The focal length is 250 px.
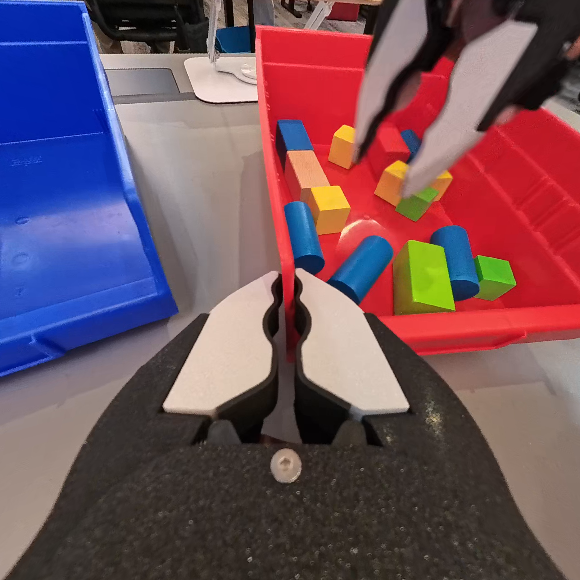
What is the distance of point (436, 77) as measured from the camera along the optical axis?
10.66 inches

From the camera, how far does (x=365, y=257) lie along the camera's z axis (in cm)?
18.9

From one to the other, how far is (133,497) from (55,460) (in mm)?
142

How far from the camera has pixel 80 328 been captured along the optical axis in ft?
0.428

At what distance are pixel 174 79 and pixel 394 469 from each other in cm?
54.1

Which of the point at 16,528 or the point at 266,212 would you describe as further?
the point at 266,212

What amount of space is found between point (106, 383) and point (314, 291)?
145mm

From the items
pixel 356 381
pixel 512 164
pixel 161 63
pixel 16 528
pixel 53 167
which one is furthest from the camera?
pixel 161 63

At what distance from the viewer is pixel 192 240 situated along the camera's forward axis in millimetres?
223

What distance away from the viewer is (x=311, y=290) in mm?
108

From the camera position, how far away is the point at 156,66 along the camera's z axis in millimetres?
410

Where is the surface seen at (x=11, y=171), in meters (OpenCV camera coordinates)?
(-0.270, -0.115, 0.244)

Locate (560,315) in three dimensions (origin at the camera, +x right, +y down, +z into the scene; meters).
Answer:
(0.163, 0.015, 0.151)

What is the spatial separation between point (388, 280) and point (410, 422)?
16.9 cm

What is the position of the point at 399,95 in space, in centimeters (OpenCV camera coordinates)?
(7.9, -14.2, 18.2)

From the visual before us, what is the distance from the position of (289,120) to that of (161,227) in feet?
0.614

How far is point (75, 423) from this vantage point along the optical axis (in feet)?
0.467

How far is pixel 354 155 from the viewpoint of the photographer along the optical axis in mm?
199

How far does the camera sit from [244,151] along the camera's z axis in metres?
0.305

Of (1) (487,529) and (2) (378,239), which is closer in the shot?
(1) (487,529)

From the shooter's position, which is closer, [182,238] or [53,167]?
[182,238]

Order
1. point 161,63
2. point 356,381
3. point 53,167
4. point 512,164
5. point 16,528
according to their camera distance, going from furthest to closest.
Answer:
1. point 161,63
2. point 53,167
3. point 512,164
4. point 16,528
5. point 356,381

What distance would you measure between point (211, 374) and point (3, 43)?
1.180 ft
